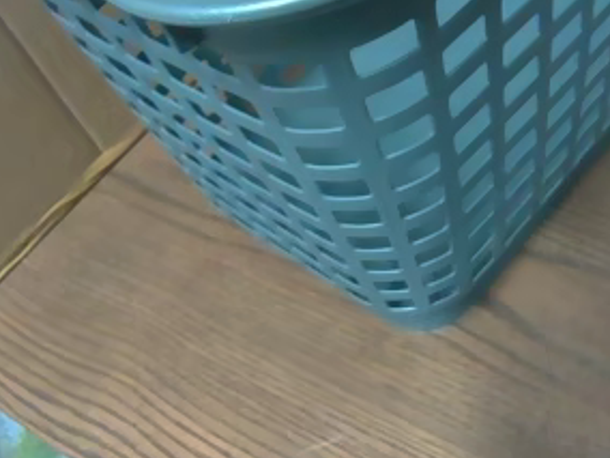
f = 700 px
Input: Now determine: point (497, 87) or point (276, 284), which is farther from the camera?
Output: point (276, 284)
Input: What is the distance between the camera and point (462, 181)?
Output: 32.8 centimetres
Input: I want to know how far point (391, 295) is from the camera.
Output: 38.1 centimetres
Input: Please tell me the depth of point (529, 308) as seen from the camera.
Output: 42.0 centimetres
Input: How much distance separates the camera from point (228, 452)?
Output: 42.9 centimetres
Input: Depth reading at point (512, 398)?
Output: 38.9 centimetres
